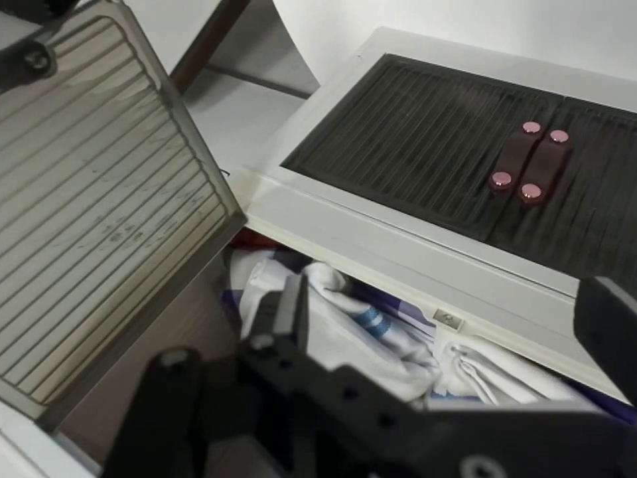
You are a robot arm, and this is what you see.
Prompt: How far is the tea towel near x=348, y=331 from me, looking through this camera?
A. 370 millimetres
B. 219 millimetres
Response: A. 370 millimetres

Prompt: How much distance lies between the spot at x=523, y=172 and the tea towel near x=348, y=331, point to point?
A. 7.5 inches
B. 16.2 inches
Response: A. 7.5 inches

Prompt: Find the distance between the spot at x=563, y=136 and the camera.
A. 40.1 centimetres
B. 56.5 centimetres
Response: A. 40.1 centimetres

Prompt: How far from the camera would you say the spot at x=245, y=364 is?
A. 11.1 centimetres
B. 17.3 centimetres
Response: A. 11.1 centimetres

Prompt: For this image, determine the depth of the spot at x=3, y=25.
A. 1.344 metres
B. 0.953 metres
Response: A. 1.344 metres

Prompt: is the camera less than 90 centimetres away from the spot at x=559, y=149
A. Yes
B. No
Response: A. Yes

